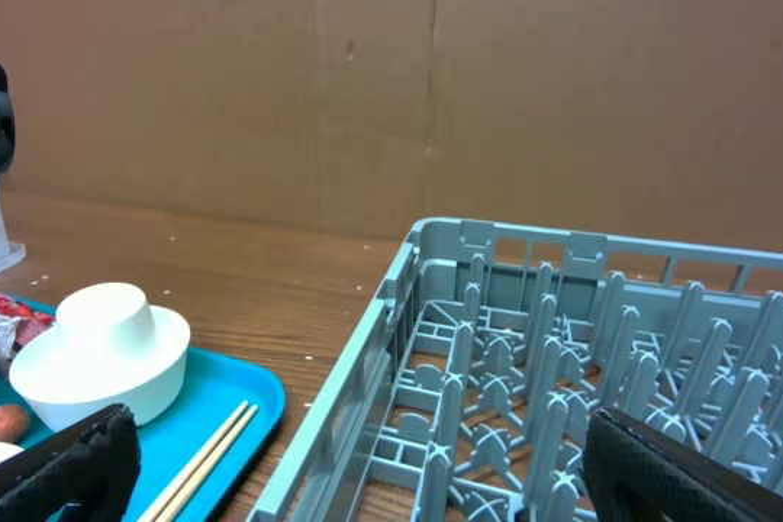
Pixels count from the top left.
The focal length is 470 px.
Can you see if the bowl seen at (108,357) is left of the fingertips?
=> Yep
At what distance from the camera does the bowl seen at (108,357) appear? Tell me briefly.
=> The depth of the bowl seen at (108,357) is 32.0 cm.
